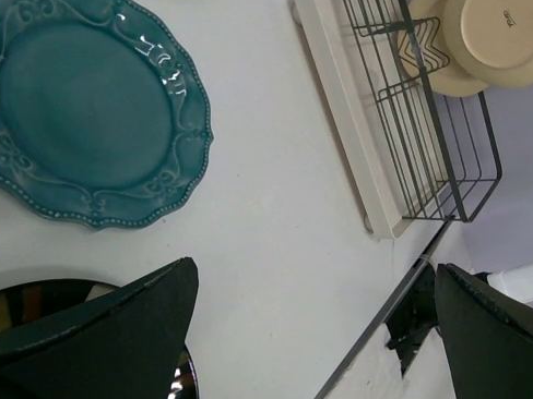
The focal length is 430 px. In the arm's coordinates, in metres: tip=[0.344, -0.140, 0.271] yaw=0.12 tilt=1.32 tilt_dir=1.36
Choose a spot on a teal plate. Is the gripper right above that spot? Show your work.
Teal plate: at (98, 138)
Where the gripper would land: (54, 298)
Gap right in the picture ~ 0.015 m
Gap up in the picture ~ 0.130 m
Picture right, in the arm's axes = (cos(yaw), sin(yaw)) = (cos(0.12), sin(0.12)) = (0.993, 0.120)
Picture up, in the arm's axes = (-sin(yaw), cos(yaw)) = (-0.120, 0.993)
Move = gap right * picture right + gap up * picture up = 0.015 * (0.993, 0.120) + 0.130 * (-0.120, 0.993) = (-0.001, 0.131) m
Goal = tip + move = (0.344, -0.140) + (-0.001, 0.131) = (0.343, -0.009) m
Length of the move = sqrt((-0.001)**2 + 0.131**2) = 0.131 m
Lined up (within 0.02 m)? 0.131 >= 0.02, so no
